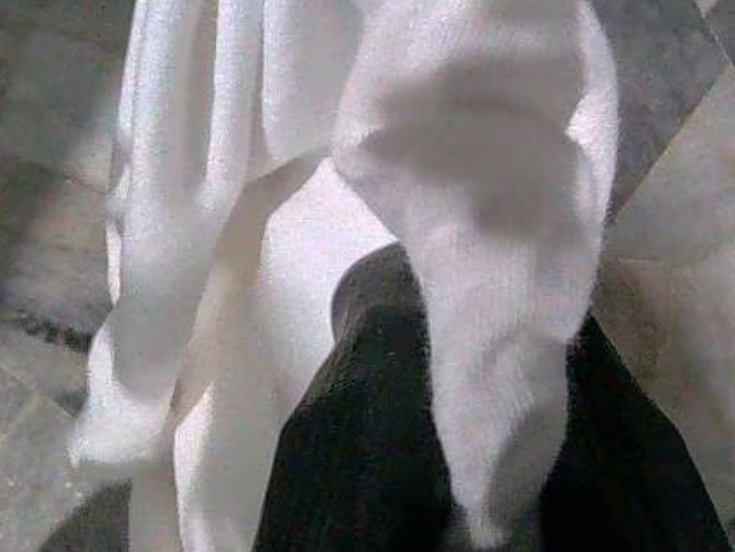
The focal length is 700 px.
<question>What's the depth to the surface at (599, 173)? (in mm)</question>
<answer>About 65 mm.</answer>
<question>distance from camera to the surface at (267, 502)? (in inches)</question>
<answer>About 2.4 in.</answer>
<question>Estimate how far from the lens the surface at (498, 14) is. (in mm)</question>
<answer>About 61 mm.</answer>
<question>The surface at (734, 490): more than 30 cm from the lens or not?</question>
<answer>Yes.</answer>
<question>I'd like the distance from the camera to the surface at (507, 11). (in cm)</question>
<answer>About 6.1 cm.</answer>
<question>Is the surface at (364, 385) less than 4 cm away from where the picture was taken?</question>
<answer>No.</answer>
